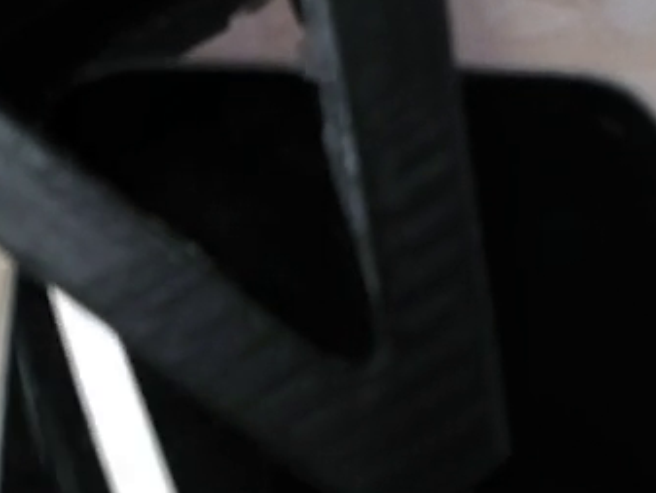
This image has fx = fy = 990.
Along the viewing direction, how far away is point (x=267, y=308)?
8.6 cm
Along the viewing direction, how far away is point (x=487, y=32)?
21.9 cm
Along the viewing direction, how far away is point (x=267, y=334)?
8.5 cm
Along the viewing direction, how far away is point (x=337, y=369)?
8.7 cm
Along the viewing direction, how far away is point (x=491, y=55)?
21.6 cm
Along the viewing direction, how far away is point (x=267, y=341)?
8.5 cm
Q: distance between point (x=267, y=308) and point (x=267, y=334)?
0.2 cm
